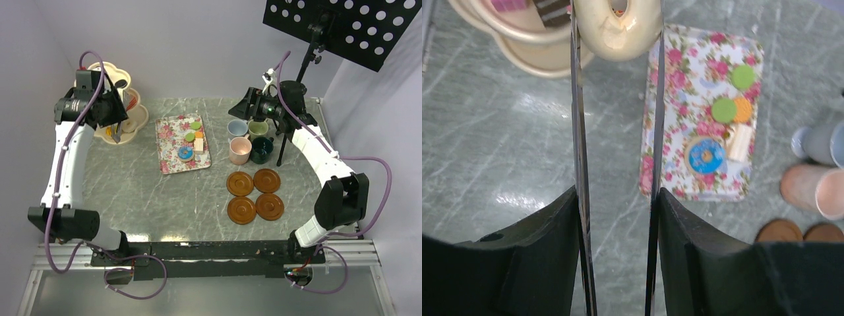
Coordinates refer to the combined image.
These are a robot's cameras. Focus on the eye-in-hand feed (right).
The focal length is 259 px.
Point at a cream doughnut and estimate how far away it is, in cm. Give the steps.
Pixel: (618, 27)
Opposite edges: (579, 30), (661, 30)
Apparent size = 661 - 579 = 82 px
True size ≈ 5.6 cm
Depth = focal length · true size / apparent size = 259 · 5.6 / 82 = 17.7 cm
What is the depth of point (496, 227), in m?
0.419
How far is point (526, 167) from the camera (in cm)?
42.0
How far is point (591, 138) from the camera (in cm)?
43.6
